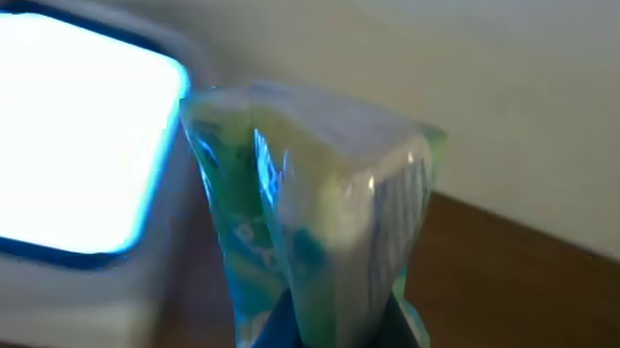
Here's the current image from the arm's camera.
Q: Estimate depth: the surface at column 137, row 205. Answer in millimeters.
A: Approximately 163 millimeters.
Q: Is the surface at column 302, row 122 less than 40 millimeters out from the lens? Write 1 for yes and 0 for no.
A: 0
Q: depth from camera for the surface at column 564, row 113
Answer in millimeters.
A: Approximately 231 millimeters.
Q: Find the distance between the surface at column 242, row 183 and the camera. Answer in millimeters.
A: Approximately 95 millimeters.
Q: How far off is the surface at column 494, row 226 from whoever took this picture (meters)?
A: Approximately 0.278 meters.
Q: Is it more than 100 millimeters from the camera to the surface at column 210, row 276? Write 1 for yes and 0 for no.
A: 1
